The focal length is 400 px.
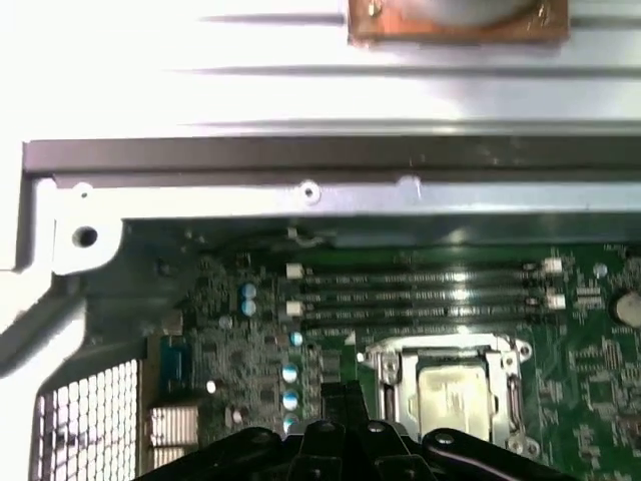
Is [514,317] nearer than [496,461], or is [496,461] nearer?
[496,461]

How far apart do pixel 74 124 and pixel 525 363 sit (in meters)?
0.323

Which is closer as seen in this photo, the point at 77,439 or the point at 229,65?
the point at 77,439

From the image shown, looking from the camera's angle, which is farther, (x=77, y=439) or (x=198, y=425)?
(x=198, y=425)

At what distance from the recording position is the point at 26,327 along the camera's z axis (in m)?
0.092

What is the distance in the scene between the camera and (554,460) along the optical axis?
22.8 centimetres

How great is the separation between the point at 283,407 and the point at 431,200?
0.175 m

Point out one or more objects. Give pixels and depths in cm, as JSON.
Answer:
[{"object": "cover", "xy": [498, 387], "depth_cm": 22.5}]

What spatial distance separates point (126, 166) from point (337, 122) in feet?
0.657

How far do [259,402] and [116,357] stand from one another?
8.9 centimetres

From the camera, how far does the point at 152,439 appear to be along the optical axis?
0.636 ft

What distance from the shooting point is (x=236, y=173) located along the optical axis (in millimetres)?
89

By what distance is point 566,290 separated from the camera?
24.0cm

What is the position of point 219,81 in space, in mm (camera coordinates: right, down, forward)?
(-67, -111, 270)

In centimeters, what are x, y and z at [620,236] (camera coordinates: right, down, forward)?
(18.0, -0.5, 23.4)

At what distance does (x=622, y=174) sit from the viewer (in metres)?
0.092

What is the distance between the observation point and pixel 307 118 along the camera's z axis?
26.9cm

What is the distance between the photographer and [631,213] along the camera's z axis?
9.7 centimetres
